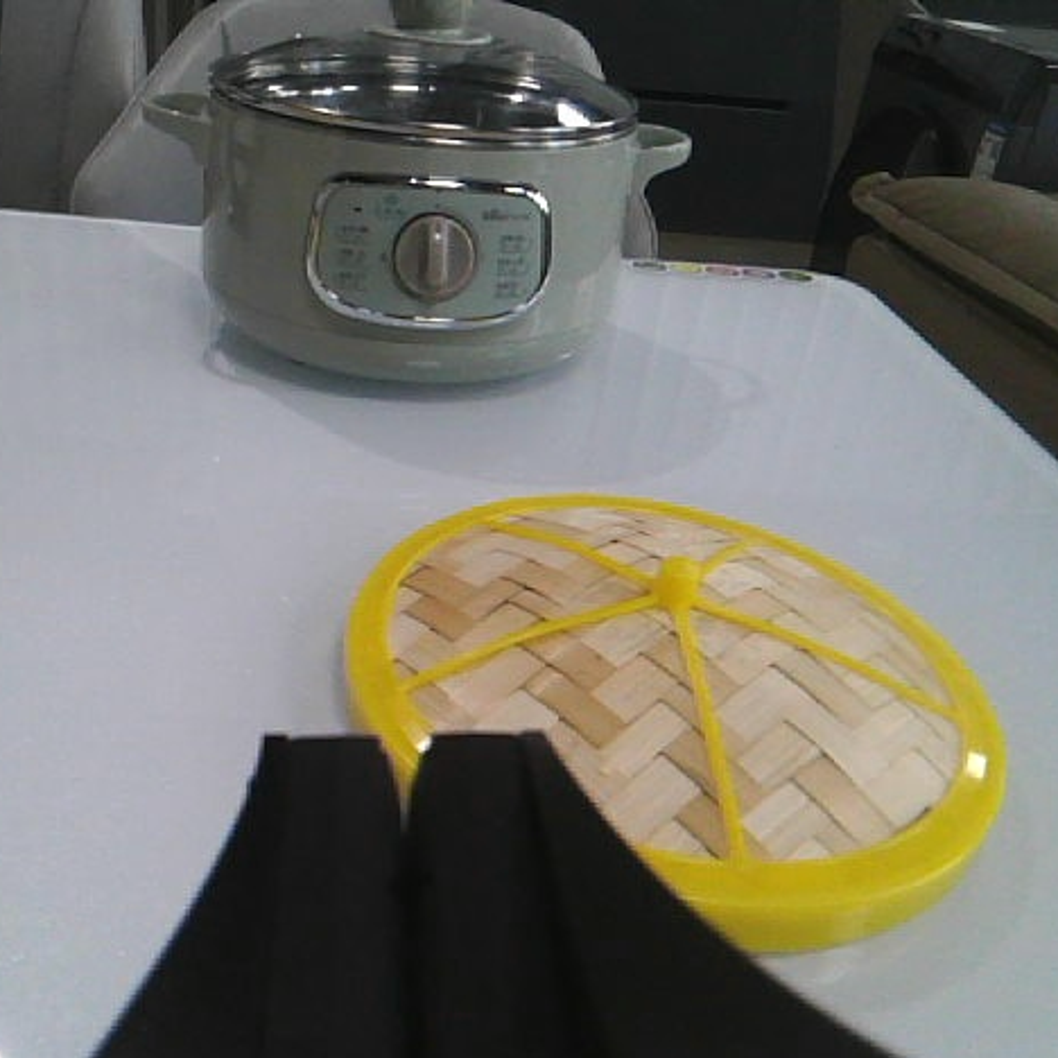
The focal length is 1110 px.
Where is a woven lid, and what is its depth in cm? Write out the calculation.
Position in the image: (769, 724)
Opposite edges: (390, 555), (975, 846)
Size in the image = sqrt((975 - 390)**2 + (846 - 555)**2) = 653 px
Actual size ~ 21.5 cm
Distance from the camera = focal length * actual size / size in the image = 1110 * 21.5 / 653 = 36.5 cm
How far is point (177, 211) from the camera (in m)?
0.921
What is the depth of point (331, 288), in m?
0.560
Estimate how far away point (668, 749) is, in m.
0.332
